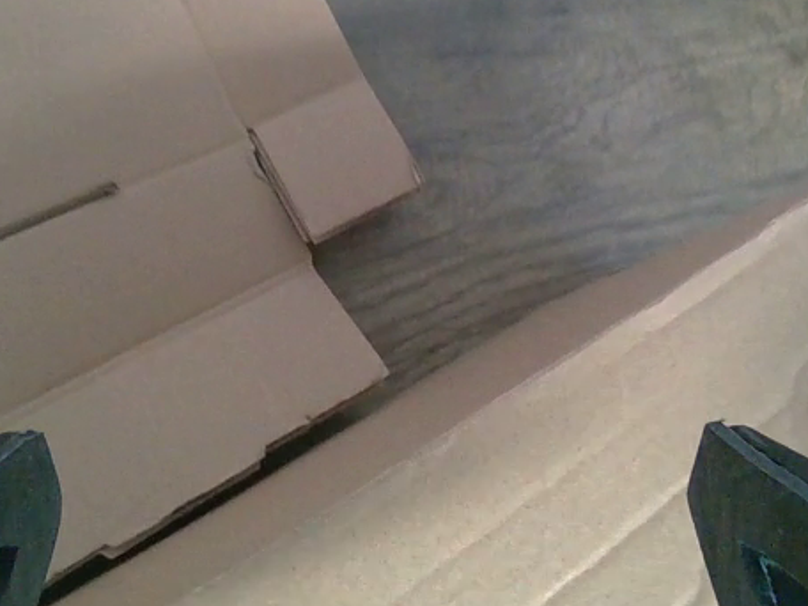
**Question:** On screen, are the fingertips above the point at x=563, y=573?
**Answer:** yes

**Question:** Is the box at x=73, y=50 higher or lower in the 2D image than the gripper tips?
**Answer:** higher

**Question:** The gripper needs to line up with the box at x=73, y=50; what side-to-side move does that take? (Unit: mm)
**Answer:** 124 mm left

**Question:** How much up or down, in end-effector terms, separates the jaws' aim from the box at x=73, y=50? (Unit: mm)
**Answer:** 14 mm up

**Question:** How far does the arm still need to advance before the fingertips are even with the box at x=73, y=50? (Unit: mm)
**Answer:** 218 mm

